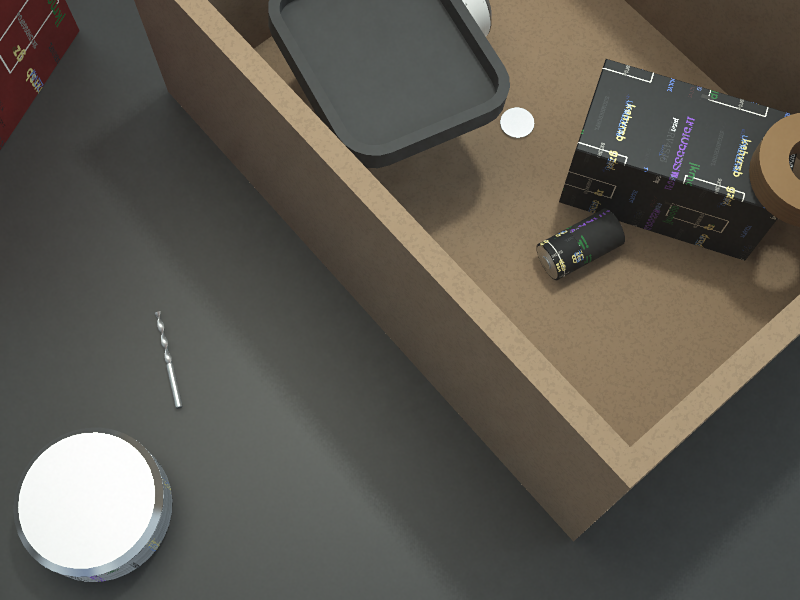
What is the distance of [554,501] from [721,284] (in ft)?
0.619

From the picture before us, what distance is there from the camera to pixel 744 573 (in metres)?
0.649

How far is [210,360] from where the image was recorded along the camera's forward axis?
0.694 meters

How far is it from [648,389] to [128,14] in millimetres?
439

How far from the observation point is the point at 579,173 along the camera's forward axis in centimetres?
68.3

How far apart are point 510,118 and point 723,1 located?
15.3cm

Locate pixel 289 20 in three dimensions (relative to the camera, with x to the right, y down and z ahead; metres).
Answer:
(-0.067, -0.169, 0.674)

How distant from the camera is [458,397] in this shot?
0.653m

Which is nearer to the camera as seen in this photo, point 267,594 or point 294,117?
point 294,117

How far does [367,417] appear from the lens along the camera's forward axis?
0.681 metres

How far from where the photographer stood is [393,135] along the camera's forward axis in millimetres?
649

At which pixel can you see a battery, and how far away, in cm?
(580, 244), 69.0 cm

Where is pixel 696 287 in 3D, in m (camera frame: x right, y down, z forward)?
(0.189, -0.008, 0.708)

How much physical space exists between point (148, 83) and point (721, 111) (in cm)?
37.9

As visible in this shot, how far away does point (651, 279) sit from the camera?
0.710 metres

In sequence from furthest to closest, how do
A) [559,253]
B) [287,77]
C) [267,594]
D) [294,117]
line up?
[287,77]
[559,253]
[267,594]
[294,117]

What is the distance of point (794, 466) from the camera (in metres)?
0.671

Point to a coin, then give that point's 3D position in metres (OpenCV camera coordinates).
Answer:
(517, 123), at (0.079, -0.118, 0.746)

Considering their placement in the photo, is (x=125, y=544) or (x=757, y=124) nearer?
(x=125, y=544)
